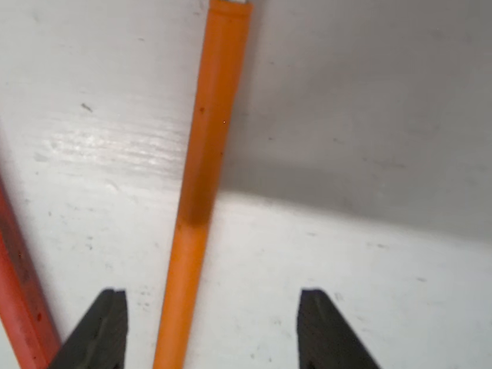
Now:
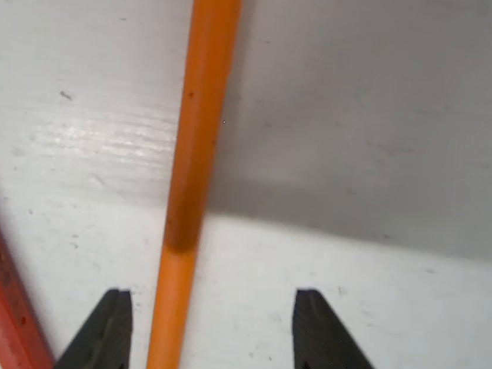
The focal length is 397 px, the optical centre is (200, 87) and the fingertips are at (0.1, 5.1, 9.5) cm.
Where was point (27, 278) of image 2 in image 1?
[44, 276]
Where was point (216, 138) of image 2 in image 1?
[223, 149]
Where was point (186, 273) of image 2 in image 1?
[193, 275]
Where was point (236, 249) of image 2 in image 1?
[240, 254]
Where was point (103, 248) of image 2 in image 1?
[116, 250]
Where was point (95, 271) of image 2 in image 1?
[108, 271]
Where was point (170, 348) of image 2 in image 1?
[176, 347]
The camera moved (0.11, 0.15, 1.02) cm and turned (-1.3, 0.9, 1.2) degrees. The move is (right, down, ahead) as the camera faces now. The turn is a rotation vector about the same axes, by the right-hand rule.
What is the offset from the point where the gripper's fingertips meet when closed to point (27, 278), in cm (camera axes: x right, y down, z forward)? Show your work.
Same point in image 1: (44, 276)
Lens distortion: small
With the camera's turn undone = (44, 276) rotated by (1.3, -0.9, -1.2) degrees = (42, 269)
Parallax in x = 42 - 27 = 15 px
Pixels from centre = 42 - 200 = -158 px
Depth = (focal length · move right - pixels from centre · move ahead) / parallax = (397 · 0.11 - (-158) · 1.02) / 15 = (43.67 - (-161.16)) / 15 = 204.83 / 15 = 13.7 cm
Right of the camera ≈ -6.0 cm
Down from the camera ≈ 6.2 cm
From the fingertips = (right, down, depth) - fingertips = (-6.0, 6.2, 13.7) - (0.1, 5.1, 9.5) = (-6.1, 1.1, 4.2) cm
Would the fingertips close on that exact spot? no
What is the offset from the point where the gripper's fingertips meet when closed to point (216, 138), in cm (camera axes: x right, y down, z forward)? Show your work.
Same point in image 1: (223, 149)
Lens distortion: small
With the camera's turn undone = (223, 149) rotated by (1.3, -0.9, -1.2) degrees = (218, 139)
Parallax in x = 218 - 216 = 2 px, too small to triangulate
Depth ≈ 10.4 cm
Right of the camera = (x - centre x) · depth / focal length = (216 - 200) · 10.4 / 397 = 0.4 cm
Down from the camera = (y - centre y) · depth / focal length = (138 - 87) · 10.4 / 397 = 1.3 cm
From the fingertips = (right, down, depth) - fingertips = (0.4, 1.3, 10.4) - (0.1, 5.1, 9.5) = (0.3, -3.8, 0.9) cm
Would the fingertips close on that exact spot? no
